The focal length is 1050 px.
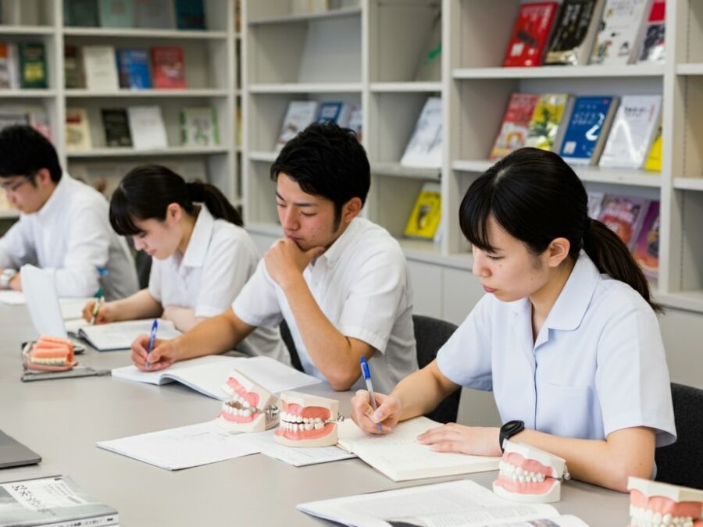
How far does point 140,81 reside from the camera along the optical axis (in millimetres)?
5734

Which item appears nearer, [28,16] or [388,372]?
[388,372]

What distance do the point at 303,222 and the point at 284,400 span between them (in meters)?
0.68

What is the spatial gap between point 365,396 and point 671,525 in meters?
0.68

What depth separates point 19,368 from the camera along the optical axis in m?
2.47

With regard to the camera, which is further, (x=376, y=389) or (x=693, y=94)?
(x=693, y=94)

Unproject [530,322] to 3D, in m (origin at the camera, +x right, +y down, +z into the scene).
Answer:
(0.32, 0.11, 1.87)

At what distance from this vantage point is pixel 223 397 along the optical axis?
7.03 ft

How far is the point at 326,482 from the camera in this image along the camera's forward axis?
162 cm

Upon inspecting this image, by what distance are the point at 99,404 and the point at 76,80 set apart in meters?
3.72

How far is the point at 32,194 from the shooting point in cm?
383

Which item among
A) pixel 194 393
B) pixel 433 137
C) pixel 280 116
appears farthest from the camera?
pixel 280 116

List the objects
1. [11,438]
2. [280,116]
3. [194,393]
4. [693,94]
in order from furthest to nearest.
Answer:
[280,116]
[693,94]
[194,393]
[11,438]

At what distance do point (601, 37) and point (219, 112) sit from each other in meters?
2.94

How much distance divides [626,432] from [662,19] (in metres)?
2.07

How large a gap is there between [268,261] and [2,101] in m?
3.53

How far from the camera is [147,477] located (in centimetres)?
165

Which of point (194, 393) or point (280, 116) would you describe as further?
point (280, 116)

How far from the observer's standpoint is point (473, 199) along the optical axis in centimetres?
174

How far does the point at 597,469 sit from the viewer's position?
160cm

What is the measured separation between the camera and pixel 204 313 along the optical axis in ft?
9.46

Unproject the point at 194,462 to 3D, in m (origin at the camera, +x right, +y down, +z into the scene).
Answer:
(-0.26, 0.32, 1.71)

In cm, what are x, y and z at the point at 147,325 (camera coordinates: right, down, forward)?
(-58, 18, 296)
